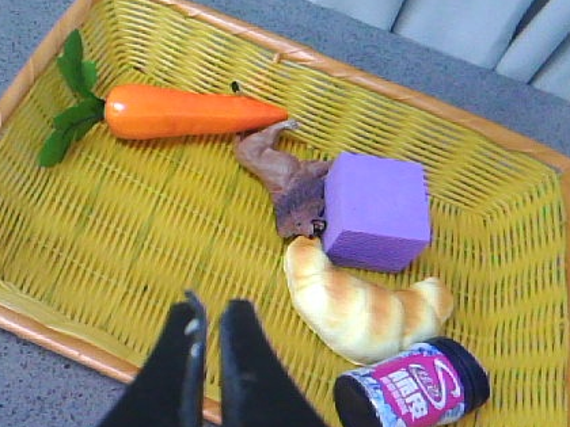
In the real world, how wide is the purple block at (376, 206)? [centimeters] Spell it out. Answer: Seven centimetres.
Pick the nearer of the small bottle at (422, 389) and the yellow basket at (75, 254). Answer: The small bottle.
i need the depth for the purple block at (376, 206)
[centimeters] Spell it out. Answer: Forty-four centimetres.
